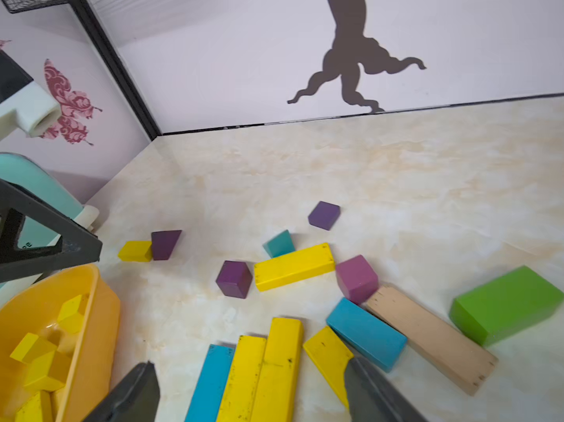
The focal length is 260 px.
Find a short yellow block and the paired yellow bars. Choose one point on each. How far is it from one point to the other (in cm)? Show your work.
Short yellow block: pixel (325, 354), depth: about 22.6 cm
Paired yellow bars: pixel (263, 387), depth: about 22.6 cm
Difference in the image plane: about 6.0 cm
Depth difference = 22.6 - 22.6 = 0.0 cm
Distance = sqrt(difference in the image plane^2 + depth difference^2) = sqrt(6.0^2 + 0.0^2) = 6.0 cm
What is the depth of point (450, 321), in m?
0.224
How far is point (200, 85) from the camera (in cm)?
65.6
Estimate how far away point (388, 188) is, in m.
0.350
